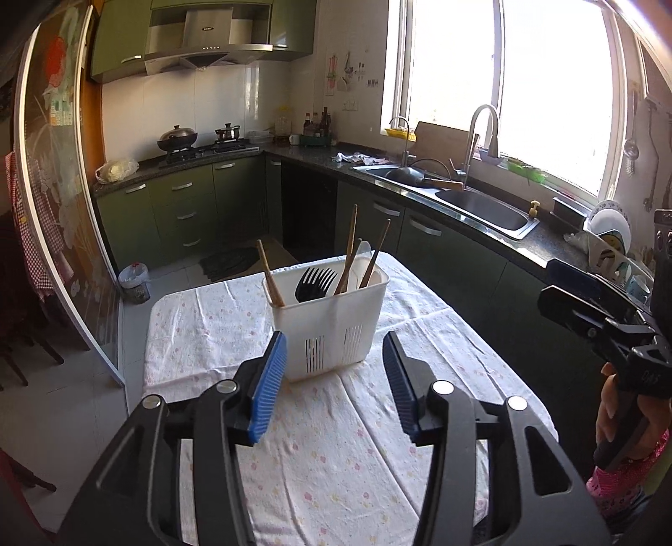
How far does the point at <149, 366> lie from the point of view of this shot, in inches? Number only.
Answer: 13.1
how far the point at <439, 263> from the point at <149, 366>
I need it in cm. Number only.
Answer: 84.7
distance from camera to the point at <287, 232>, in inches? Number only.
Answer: 70.8
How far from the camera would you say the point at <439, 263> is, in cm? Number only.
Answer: 82.0
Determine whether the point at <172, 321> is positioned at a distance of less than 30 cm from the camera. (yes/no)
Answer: No
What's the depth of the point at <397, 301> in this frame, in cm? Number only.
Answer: 51.4
